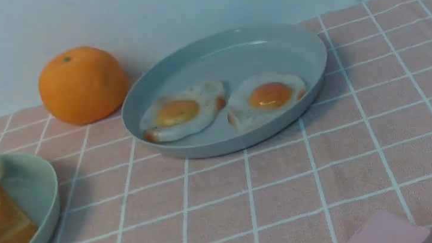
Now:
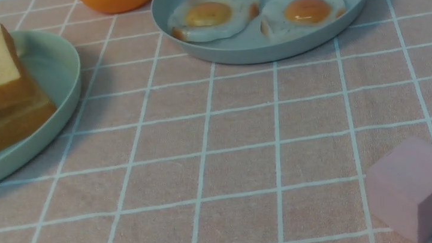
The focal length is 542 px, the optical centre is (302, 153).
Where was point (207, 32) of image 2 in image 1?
[177, 130]
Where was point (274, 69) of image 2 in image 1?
[245, 156]
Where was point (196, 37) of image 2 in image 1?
[167, 137]
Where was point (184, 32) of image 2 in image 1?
[156, 133]
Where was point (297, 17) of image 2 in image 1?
[261, 103]
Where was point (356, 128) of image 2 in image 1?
[329, 204]
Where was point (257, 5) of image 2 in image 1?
[223, 97]
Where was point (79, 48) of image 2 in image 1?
[55, 164]
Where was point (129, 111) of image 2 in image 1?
[109, 219]
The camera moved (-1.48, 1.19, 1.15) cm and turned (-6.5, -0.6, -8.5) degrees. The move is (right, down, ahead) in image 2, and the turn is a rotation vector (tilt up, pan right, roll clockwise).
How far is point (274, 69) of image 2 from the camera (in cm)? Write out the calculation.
Same point in image 1: (245, 156)
Lens distortion: small
Corrected for the turn = (245, 156) rotated by (6.5, 0.6, 8.5) degrees = (255, 86)
Parallax in x = 255 − 274 = -19 px
Pixels from centre = 255 − 302 = -47 px
Depth = (focal length × move right − pixels from centre × move ahead) ÷ parallax = (542 × (-1.48) − (-47) × 1.15) ÷ (-19) = (-802.16 − (-54.05)) ÷ (-19) = -748.11 ÷ (-19) = 39.4 cm
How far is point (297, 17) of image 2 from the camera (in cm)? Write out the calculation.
Same point in image 1: (261, 103)
Lens distortion: small
Corrected for the turn = (261, 103) rotated by (6.5, 0.6, 8.5) degrees = (279, 35)
Parallax in x = 279 − 297 = -18 px
Pixels from centre = 279 − 302 = -23 px
Depth = (focal length × move right − pixels from centre × move ahead) ÷ parallax = (542 × (-1.48) − (-23) × 1.15) ÷ (-18) = (-802.16 − (-26.45)) ÷ (-18) = -775.71 ÷ (-18) = 43.1 cm
